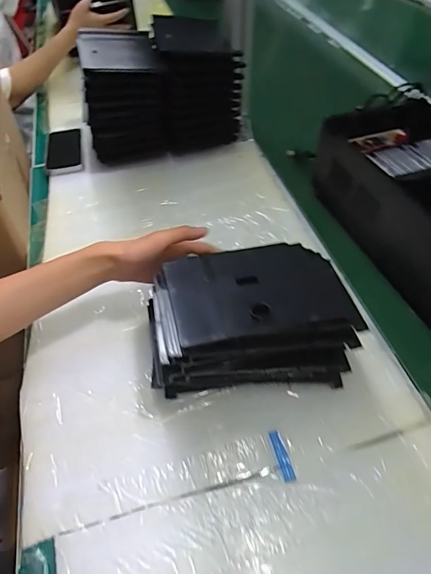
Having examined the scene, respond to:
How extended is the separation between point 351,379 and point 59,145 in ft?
2.44

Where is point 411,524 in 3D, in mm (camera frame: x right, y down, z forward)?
(177, 214, 380)

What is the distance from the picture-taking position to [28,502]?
41.5cm

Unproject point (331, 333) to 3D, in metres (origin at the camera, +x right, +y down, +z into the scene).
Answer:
(0.113, 0.045, 0.397)

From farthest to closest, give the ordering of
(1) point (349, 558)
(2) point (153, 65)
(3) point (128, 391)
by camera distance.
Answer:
1. (2) point (153, 65)
2. (3) point (128, 391)
3. (1) point (349, 558)

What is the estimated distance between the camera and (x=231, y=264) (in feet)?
1.47

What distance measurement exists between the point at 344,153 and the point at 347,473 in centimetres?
44.9

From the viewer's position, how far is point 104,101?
0.64 m

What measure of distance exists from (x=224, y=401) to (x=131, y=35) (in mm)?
659

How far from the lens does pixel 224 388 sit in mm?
466

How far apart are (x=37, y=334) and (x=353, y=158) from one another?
1.696 ft

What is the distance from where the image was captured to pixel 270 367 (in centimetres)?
42.4

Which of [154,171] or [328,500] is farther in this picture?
[154,171]

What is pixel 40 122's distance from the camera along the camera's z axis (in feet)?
3.12

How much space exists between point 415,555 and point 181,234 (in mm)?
374

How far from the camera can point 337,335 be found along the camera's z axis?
1.310 feet

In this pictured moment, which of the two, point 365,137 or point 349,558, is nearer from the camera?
point 349,558

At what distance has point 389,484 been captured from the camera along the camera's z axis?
0.40 metres

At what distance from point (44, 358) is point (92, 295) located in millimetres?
104

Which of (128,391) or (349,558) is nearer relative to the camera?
(349,558)

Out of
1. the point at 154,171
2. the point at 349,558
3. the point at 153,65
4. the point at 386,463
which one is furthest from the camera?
the point at 154,171

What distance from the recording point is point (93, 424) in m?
0.45

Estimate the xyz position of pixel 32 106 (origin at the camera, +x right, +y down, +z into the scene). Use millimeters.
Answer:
(-519, -516, 1125)
